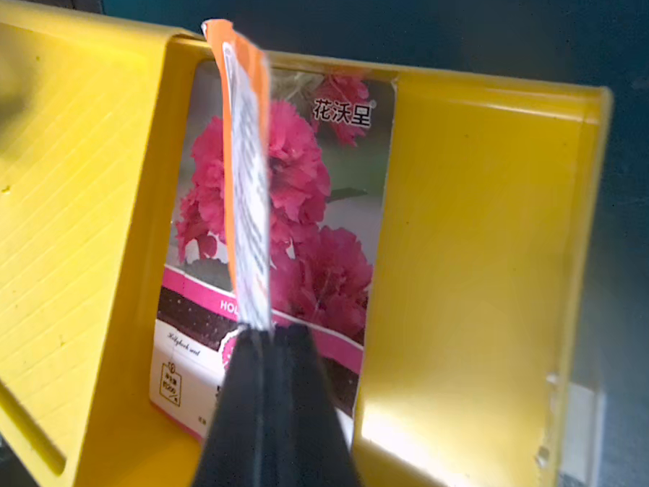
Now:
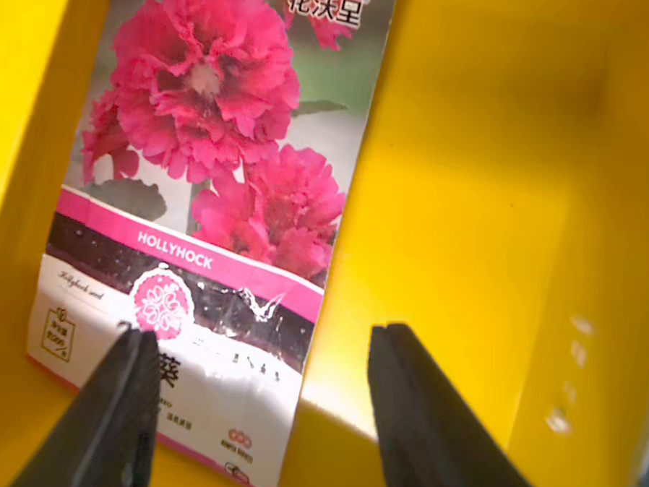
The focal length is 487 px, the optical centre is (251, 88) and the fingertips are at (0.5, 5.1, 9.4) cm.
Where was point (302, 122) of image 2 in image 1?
[335, 206]
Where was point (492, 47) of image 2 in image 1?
[472, 147]
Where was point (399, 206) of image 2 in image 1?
[415, 275]
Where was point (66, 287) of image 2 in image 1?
[173, 346]
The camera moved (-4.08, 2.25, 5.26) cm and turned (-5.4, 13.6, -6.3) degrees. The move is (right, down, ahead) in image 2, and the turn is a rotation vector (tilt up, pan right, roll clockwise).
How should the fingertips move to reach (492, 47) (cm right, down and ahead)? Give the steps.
Match in image 1: (472, 147)
Lens distortion: small
Without the rotation = (472, 147) rotated by (5.4, -13.6, 6.3) degrees = (338, 114)
Shift in x = 338 - 492 = -154 px
Pixels from centre = 338 - 251 = 87 px
Depth = (focal length * move right - pixels from centre * move ahead) / shift = (487 * (-4.08) - 87 * 5.26) / (-154) = (-1986.96 - 457.62) / (-154) = -2444.58 / (-154) = 15.9 cm
Right of the camera = (x - centre x) * depth / focal length = (492 - 251) * 15.9 / 487 = 7.9 cm
Down from the camera = (y - centre y) * depth / focal length = (47 - 88) * 15.9 / 487 = -1.3 cm
From the fingertips = (right, down, depth) - fingertips = (7.9, -1.3, 15.9) - (0.5, 5.1, 9.4) = (7.4, -6.4, 6.5) cm
Is that point where the fingertips would close? no
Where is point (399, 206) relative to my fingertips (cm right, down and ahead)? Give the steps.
Match in image 1: (415, 275)
Lens distortion: small
Without the rotation = (415, 275) rotated by (5.4, -13.6, 6.3) degrees = (274, 226)
Shift in x = 274 - 399 = -125 px
Pixels from centre = 274 - 251 = 23 px
Depth = (focal length * move right - pixels from centre * move ahead) / shift = (487 * (-4.08) - 23 * 5.26) / (-125) = (-1986.96 - 120.98) / (-125) = -2107.94 / (-125) = 16.9 cm
Right of the camera: about 5.1 cm
Down from the camera: about 3.8 cm
From the fingertips = (right, down, depth) - fingertips = (5.1, 3.8, 16.9) - (0.5, 5.1, 9.4) = (4.6, -1.3, 7.5) cm
Is that point where the fingertips would close? no
